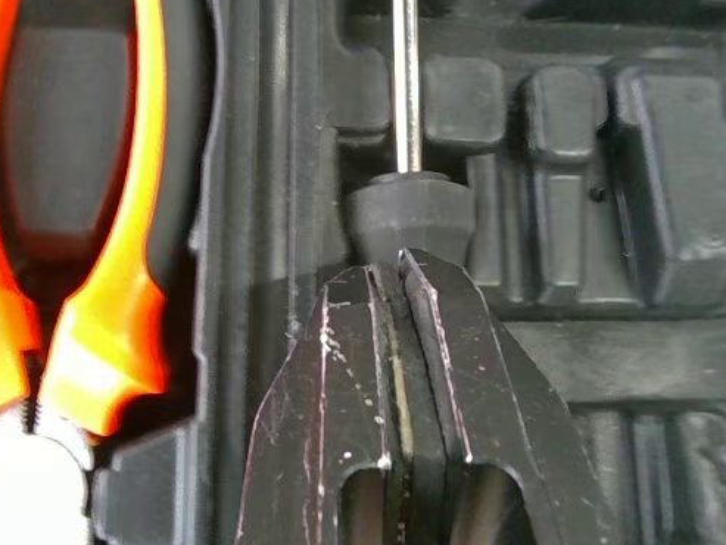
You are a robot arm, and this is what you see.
Out of pixel x=417, y=380 and pixel x=364, y=255, which is closer in?
=> Pixel x=417, y=380
How far from the camera would you say pixel x=364, y=338 is?
=> 69 mm
Looking at this photo, what's the depth of pixel x=224, y=74?
=> 102 mm
I need to know if pixel x=302, y=414 is closer than 27 mm to the camera. (yes/no)
=> No
What's the camera's distance to pixel x=601, y=30?
=> 136 mm
